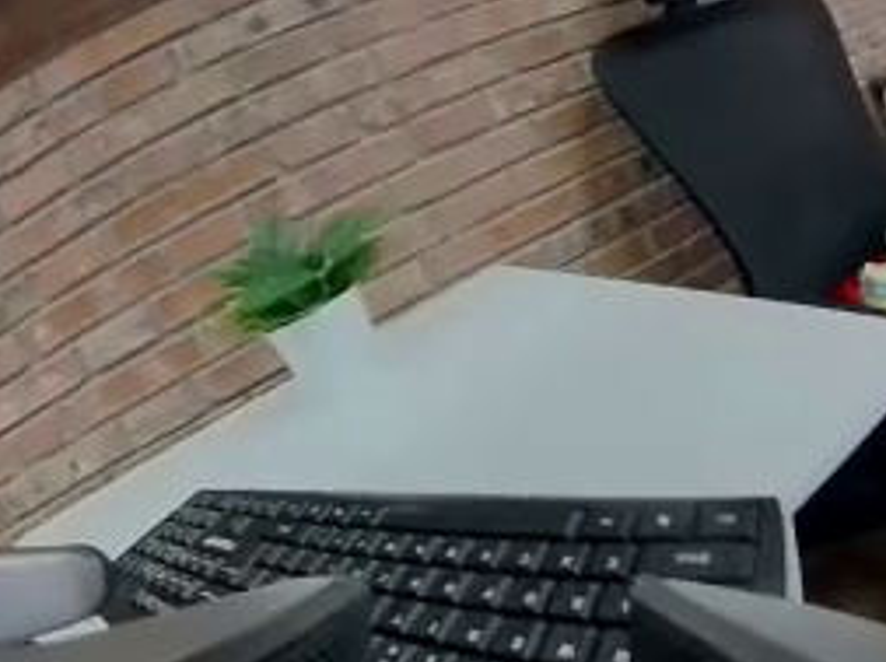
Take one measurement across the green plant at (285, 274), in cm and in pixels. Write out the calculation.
True span ~ 15.1 cm
Edges: (218, 280), (372, 267)
Span in pixels = sqrt((372 - 218)**2 + (280 - 267)**2) = 155 px
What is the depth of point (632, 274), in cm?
86.9
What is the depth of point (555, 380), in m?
0.381
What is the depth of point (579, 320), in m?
0.456
